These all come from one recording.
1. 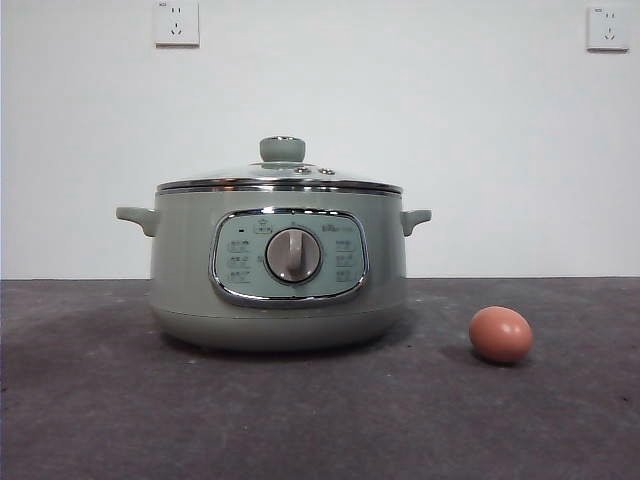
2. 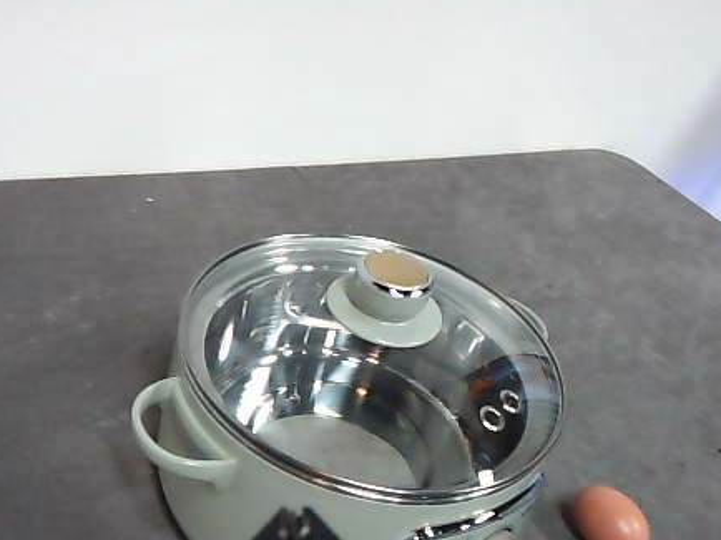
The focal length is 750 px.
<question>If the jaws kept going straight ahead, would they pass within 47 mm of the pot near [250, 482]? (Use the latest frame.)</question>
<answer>no</answer>
